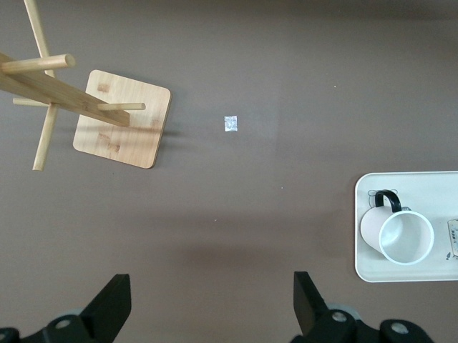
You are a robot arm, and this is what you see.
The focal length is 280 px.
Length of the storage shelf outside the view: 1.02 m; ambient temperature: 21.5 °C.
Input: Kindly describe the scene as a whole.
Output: A plain grey surface holds a wooden stand with protruding pegs at the upper left and a pale tray at the right. A white mug with a black handle rests on the tray, and a small whitish square lies near the upper middle. Two black gripper fingers extend into view from the bottom.
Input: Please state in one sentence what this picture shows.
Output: The picture shows a grey surface seen from above, with a wooden rack, a white mug on a white tray, and black gripper fingers at the lower edge.
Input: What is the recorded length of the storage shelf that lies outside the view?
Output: 1.02 m
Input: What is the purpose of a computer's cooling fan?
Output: It moves air through the computer to carry heat away from its components.
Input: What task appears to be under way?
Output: The gripper may be about to move the mug from the tray to the wooden rack.
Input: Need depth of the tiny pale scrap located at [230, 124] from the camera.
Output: 54.2 cm
